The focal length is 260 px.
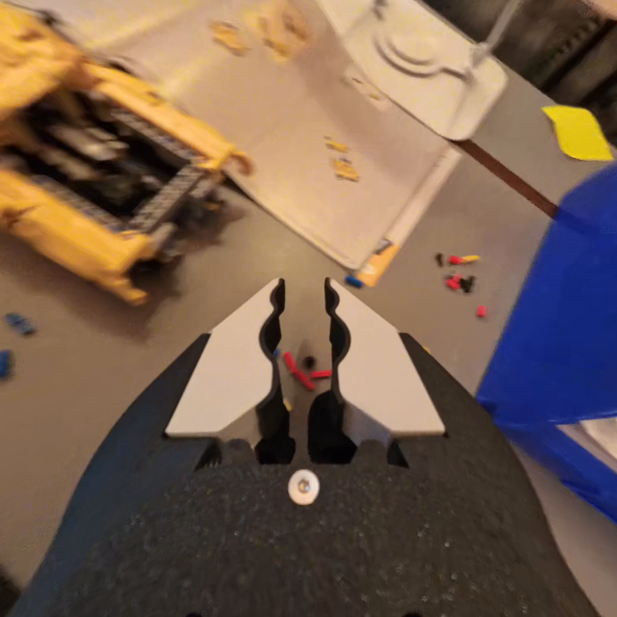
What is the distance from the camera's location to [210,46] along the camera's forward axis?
0.196 meters

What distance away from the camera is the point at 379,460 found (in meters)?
0.057

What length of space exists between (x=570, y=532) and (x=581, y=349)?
0.495 feet

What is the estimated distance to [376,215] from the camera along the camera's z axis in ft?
0.752

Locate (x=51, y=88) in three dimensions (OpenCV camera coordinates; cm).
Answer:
(-13.3, -11.4, 13.4)

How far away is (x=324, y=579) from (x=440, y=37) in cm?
48.2

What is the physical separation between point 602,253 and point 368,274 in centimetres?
15.6

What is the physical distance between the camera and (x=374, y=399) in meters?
0.071

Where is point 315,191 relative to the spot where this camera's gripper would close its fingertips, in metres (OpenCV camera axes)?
(0.007, -0.086, 0.071)

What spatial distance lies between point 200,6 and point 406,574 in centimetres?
37.2

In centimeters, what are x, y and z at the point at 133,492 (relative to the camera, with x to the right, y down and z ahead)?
(-3.5, 3.7, 5.2)

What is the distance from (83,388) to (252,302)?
0.128 meters

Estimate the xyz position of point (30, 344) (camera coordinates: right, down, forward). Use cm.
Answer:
(-16.6, 2.2, 15.5)

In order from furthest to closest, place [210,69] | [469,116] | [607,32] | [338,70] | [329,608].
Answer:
[607,32]
[469,116]
[338,70]
[210,69]
[329,608]

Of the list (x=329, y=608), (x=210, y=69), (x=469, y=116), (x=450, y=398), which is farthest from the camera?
(x=469, y=116)

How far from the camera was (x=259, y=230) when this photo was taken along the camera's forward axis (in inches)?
8.05

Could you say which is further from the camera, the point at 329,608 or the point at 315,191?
the point at 315,191

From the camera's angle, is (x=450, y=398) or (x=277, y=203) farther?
(x=277, y=203)

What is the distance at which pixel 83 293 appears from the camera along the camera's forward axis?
168 millimetres

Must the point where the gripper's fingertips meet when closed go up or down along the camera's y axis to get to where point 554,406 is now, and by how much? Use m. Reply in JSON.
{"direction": "down", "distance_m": 0.067}

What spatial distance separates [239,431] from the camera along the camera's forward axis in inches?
2.57

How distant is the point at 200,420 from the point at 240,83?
0.253 meters

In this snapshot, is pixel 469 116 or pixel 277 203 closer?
pixel 277 203

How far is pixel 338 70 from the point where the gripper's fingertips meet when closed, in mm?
243

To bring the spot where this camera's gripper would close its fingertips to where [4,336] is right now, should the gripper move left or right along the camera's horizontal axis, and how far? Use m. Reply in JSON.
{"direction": "left", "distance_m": 0.179}

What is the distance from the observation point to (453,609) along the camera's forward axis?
0.121 feet

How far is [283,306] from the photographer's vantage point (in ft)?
0.452
